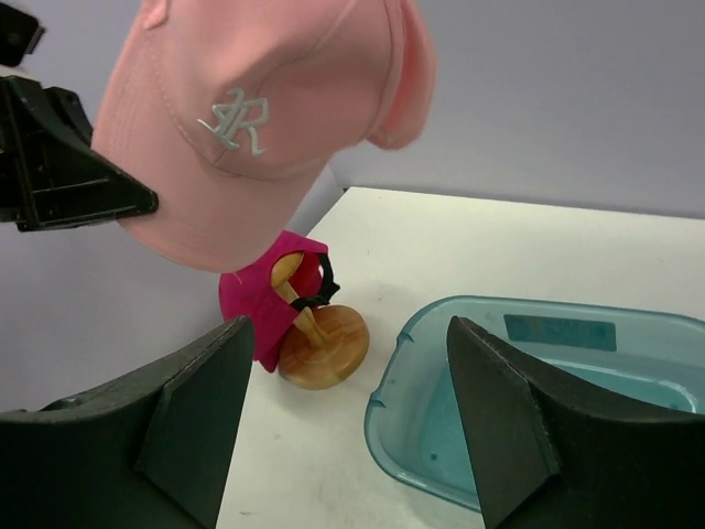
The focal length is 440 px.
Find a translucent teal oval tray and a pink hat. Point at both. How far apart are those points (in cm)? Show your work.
Translucent teal oval tray: at (642, 355), depth ≈ 47.6 cm
Pink hat: at (234, 99), depth ≈ 24.9 cm
Difference across the image ≈ 43.8 cm
Depth difference = 47.6 - 24.9 = 22.7 cm
Distance = sqrt(difference across the image^2 + depth difference^2) = sqrt(43.8^2 + 22.7^2) = 49.3 cm
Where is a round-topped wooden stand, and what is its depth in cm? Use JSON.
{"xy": [326, 344], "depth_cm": 68.4}
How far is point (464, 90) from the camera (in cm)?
69.1
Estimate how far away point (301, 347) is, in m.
0.700
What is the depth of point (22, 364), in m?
0.671
